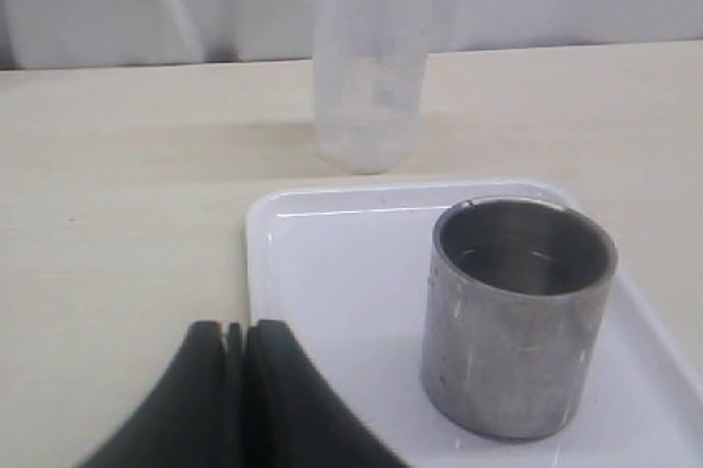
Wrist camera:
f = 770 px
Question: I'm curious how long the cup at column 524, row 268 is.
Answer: 10.2 centimeters

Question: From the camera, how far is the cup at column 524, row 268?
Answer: 34.1 centimeters

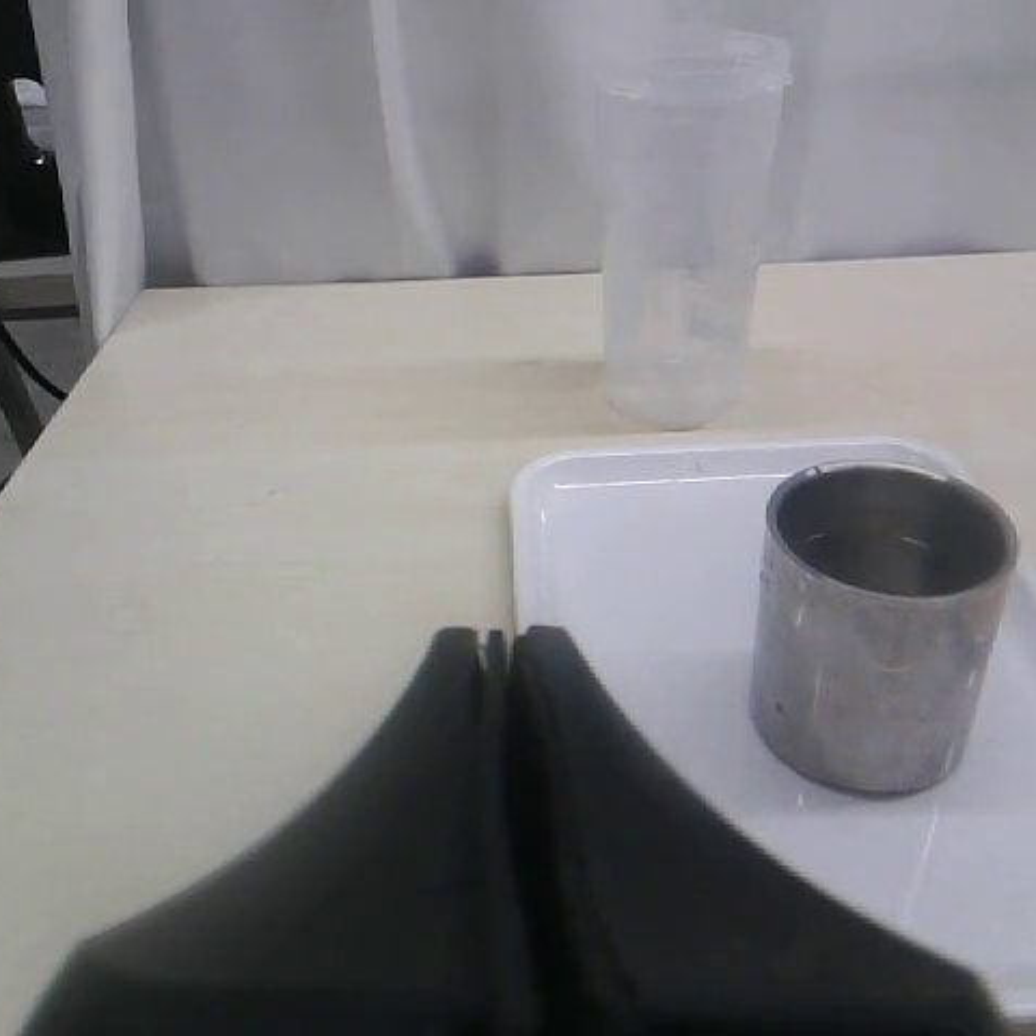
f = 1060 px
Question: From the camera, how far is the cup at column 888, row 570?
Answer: 34.2 centimeters

